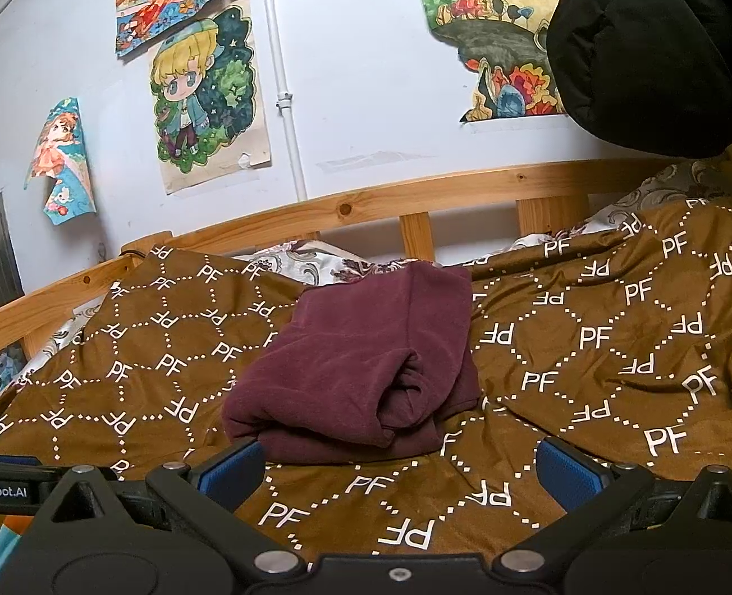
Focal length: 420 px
**For the log: distance between the blanket @ (621,357) and point (579,351)?**
Taking depth into account, the blanket @ (621,357) and point (579,351) are 4.5 cm apart.

**What's the camera's distance to the blanket @ (621,357)?**
Seen from the camera, the blanket @ (621,357) lies at a depth of 32.8 cm.

**Depth estimate for point (553,319), please.**
Point (553,319) lies at roughly 40.1 cm from the camera.

**Estimate depth: point (124,136).**
Measured from the camera, point (124,136) is 79.7 cm away.

**Could you estimate how far point (278,521) is from the camera?**
The distance from the camera to point (278,521) is 26.7 cm.

**When you look at this photo, can you tell me which of the two, point (579,351) or point (351,59), is positioned farther away from the camera that took it?**
Between point (579,351) and point (351,59), the greater distance from the camera belongs to point (351,59).

**From the camera, how far is point (665,273)?**
Point (665,273) sits 34.9 cm from the camera.

